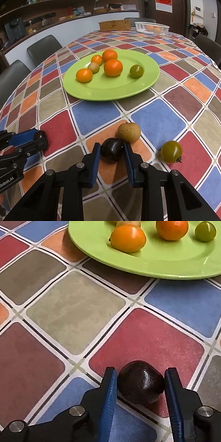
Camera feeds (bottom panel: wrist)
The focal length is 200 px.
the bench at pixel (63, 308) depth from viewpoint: 17 centimetres
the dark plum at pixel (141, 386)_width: 3 centimetres
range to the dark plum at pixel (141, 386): 12 centimetres
